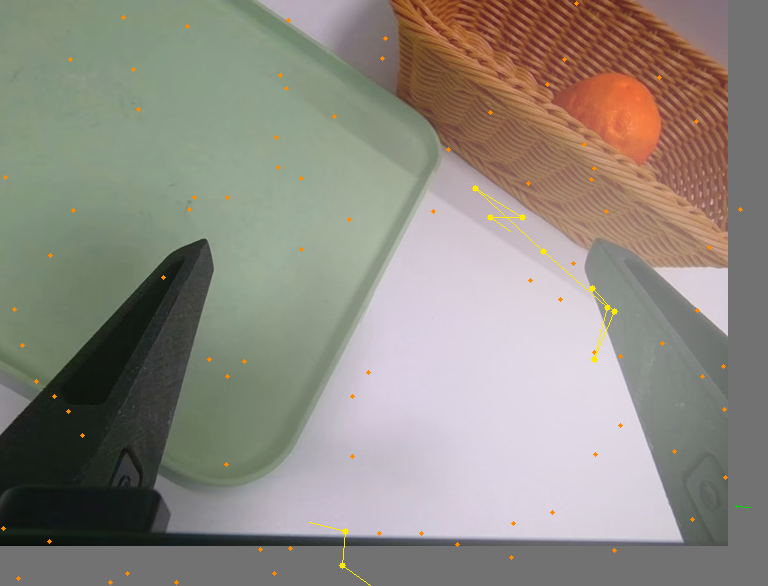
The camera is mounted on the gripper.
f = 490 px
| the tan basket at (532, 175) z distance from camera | 0.33 m |
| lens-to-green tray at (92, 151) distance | 0.25 m |
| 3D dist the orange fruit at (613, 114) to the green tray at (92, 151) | 0.31 m |
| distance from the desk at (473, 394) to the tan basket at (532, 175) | 0.15 m |
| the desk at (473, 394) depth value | 0.28 m |
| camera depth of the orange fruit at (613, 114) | 0.31 m |
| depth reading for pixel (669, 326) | 0.09 m |
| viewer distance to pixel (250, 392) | 0.23 m |
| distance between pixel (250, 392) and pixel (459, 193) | 0.20 m |
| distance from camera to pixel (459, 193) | 0.34 m |
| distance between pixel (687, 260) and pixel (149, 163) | 0.33 m |
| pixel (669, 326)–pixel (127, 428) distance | 0.09 m |
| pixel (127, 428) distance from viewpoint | 0.07 m |
